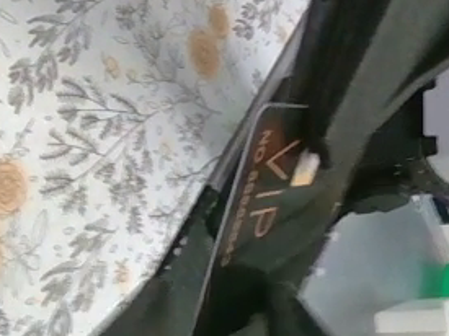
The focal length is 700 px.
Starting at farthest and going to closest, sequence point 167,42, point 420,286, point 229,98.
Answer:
point 420,286 → point 229,98 → point 167,42

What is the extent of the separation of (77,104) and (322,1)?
1.015 ft

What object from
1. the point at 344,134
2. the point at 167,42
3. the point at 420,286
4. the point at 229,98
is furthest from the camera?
the point at 420,286

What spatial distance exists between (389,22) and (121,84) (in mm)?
343

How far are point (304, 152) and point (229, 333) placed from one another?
0.038 meters

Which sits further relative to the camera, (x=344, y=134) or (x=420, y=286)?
(x=420, y=286)

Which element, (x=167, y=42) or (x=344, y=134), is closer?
(x=344, y=134)

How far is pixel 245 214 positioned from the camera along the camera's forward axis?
0.129m

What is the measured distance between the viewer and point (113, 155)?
1.429 feet

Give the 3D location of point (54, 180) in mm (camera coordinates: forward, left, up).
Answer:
(393, 95, -7)

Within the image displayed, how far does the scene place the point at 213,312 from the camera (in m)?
0.133

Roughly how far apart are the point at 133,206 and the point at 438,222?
0.599 metres

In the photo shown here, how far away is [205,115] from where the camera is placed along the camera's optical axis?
0.526m

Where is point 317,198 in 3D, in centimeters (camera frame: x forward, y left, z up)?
(13.9, -1.8, -0.6)

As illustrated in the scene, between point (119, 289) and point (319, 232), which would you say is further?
point (119, 289)

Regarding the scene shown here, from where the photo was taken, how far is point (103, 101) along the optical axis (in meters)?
0.436

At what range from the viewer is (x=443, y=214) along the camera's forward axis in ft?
3.086

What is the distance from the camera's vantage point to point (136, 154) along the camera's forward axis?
453 mm

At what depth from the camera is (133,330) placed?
0.348 feet

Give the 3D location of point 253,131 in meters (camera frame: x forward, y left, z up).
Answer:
(0.125, -0.005, 0.006)

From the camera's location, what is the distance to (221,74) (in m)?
0.552

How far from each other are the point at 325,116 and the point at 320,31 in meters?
0.015
